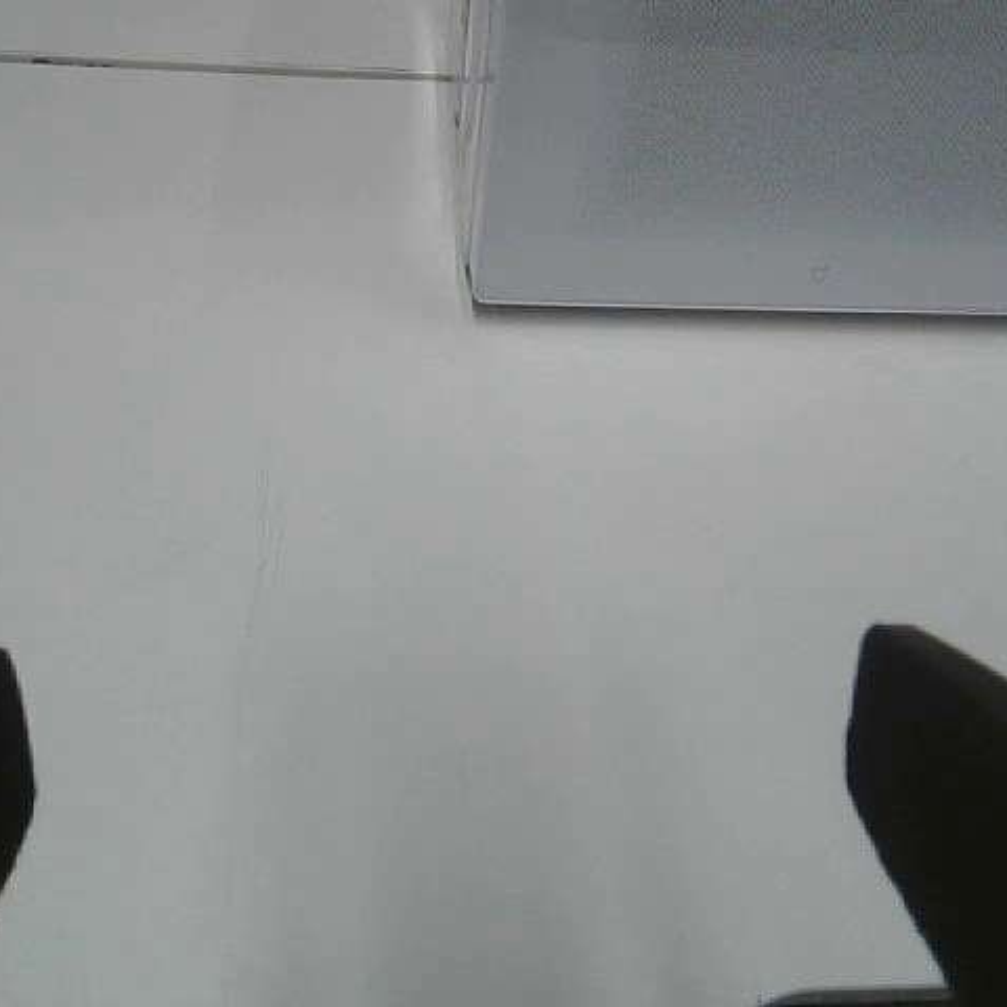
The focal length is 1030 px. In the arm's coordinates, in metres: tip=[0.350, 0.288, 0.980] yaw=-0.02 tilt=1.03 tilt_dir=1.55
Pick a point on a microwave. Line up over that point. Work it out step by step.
Microwave: at (791, 170)
Spot straight below the gripper: below the picture
Error right in the picture ≈ 0.163 m
Error up in the picture ≈ 0.350 m
Picture right, in the arm's axes = (cos(yaw), sin(yaw)) = (cos(-0.02), sin(-0.02)) = (1.000, -0.020)
Picture up, in the arm's axes = (-sin(yaw), cos(yaw)) = (0.020, 1.000)
Move = error right × picture right + error up × picture up = 0.163 × (1.000, -0.020) + 0.350 × (0.020, 1.000) = (0.170, 0.347) m
Goal = tip + move = (0.350, 0.288) + (0.170, 0.347) = (0.520, 0.635) m
Distance to move = √(0.170² + 0.347²) = 0.386 m
Lined up before the move (within 0.02 m)? 0.386 ≥ 0.02, so no
